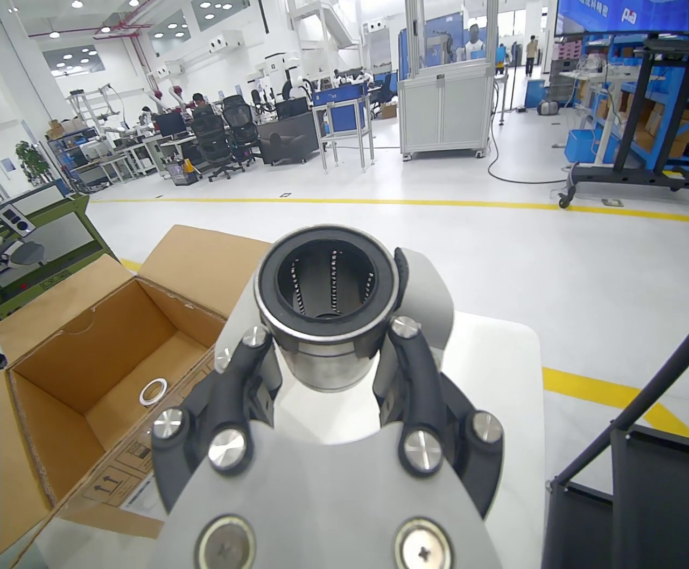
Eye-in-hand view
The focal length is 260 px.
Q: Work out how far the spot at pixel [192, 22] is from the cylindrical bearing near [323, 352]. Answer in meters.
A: 8.01 m.
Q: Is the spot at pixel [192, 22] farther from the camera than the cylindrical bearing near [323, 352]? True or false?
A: True.
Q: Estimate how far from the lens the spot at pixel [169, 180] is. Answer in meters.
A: 4.46 m.
